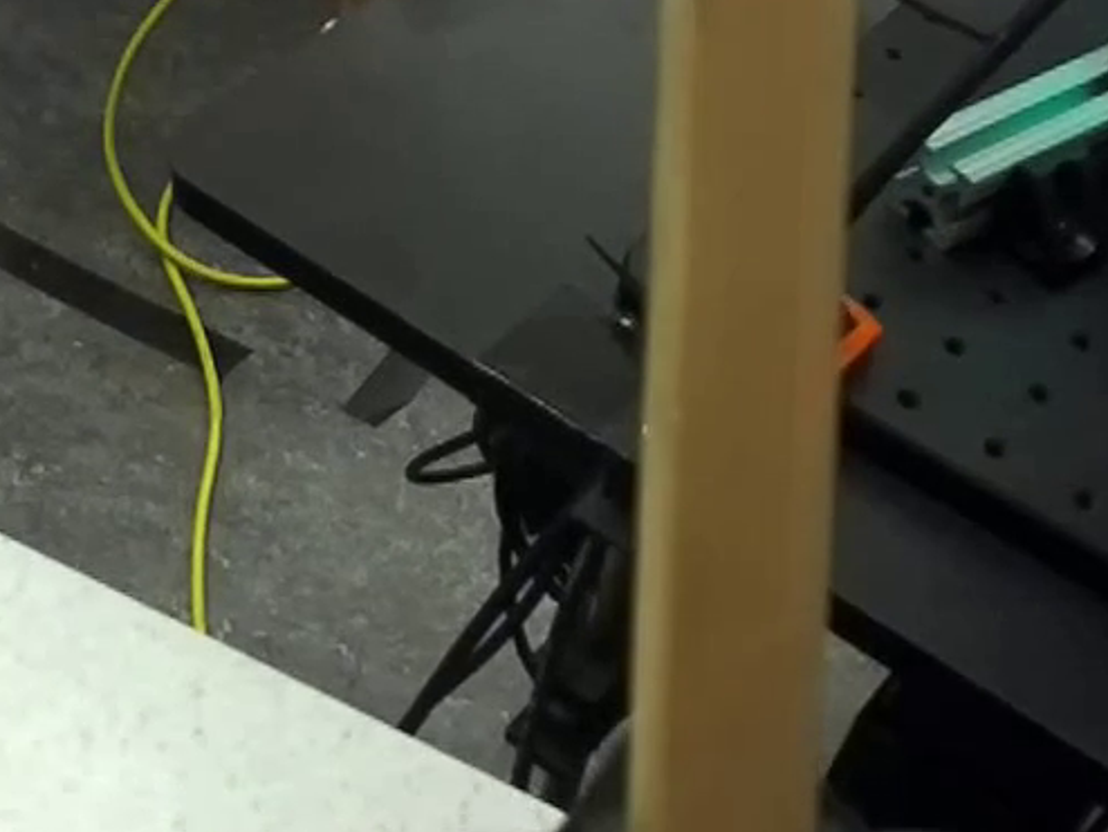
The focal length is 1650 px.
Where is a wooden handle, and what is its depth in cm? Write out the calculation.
Pixel: (745, 355)
Opposite edges: (637, 470), (834, 479)
Apparent size = sqrt((834 - 637)^2 + (479 - 470)^2) = 197 px
Physical size ≈ 1.6 cm
Distance from the camera = focal length * physical size / apparent size = 1650 * 1.6 / 197 = 13.4 cm
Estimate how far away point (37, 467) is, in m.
1.41
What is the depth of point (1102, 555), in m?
0.41
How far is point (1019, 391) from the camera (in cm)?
43.5
